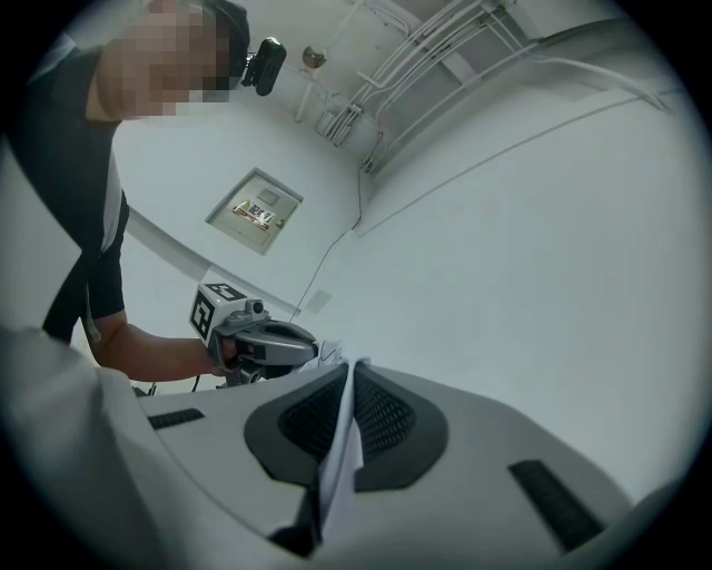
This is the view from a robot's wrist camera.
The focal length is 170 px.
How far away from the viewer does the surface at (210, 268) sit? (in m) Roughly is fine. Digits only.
0.86
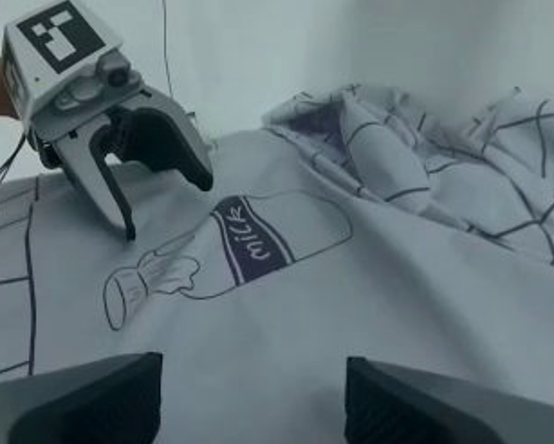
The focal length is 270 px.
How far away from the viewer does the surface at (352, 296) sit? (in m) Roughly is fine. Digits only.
0.14
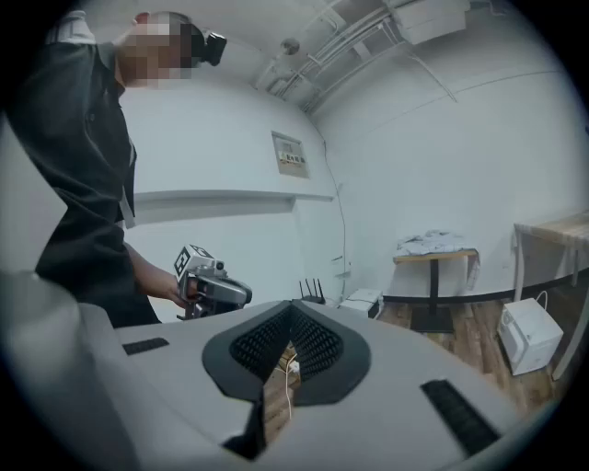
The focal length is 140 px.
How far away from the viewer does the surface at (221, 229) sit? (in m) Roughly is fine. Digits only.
1.06
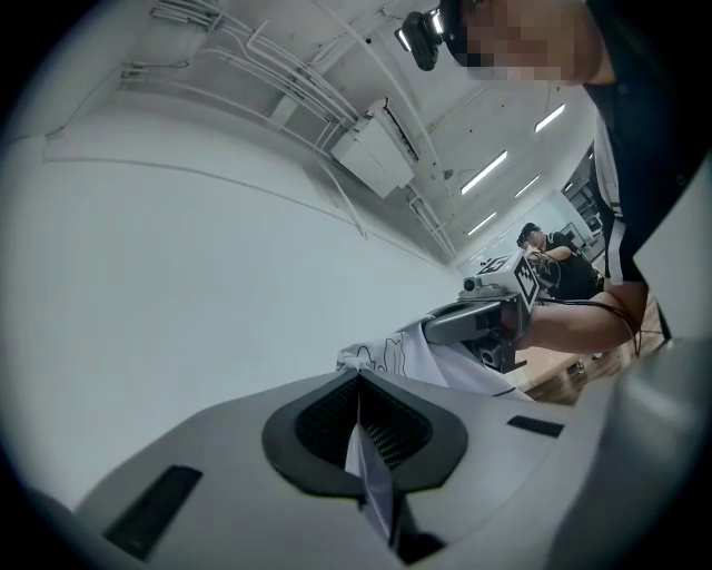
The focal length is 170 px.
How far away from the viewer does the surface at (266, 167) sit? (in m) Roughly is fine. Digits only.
0.74
